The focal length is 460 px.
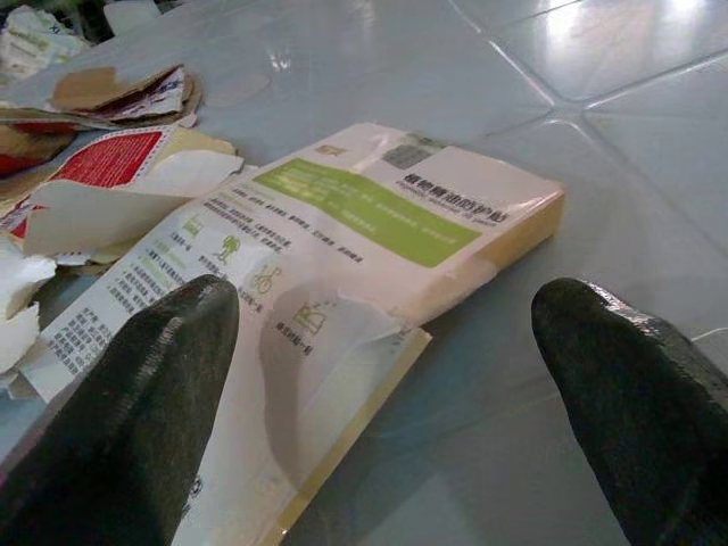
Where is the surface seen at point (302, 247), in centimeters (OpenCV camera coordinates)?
(-1.7, -0.5, 12.8)

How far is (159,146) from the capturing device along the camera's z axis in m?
0.211

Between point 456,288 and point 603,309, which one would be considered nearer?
point 603,309

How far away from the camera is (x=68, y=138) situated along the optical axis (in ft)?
0.970

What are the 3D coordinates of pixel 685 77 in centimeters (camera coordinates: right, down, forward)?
(12.2, -7.1, 17.5)

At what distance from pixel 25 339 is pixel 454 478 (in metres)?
0.129

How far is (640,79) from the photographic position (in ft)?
0.598

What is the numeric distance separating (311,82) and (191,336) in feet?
0.741

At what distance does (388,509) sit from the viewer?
0.093 metres

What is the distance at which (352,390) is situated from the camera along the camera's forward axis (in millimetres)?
91

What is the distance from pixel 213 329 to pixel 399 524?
53 mm

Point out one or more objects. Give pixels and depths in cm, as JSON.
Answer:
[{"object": "packet", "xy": [340, 228], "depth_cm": 13.2}]

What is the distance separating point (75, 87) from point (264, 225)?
0.999ft

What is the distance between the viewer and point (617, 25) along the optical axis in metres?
0.222

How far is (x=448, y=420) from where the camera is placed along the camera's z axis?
0.102 m

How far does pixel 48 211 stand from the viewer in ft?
0.512

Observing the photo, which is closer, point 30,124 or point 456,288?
point 456,288

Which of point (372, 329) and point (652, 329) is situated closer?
point (652, 329)
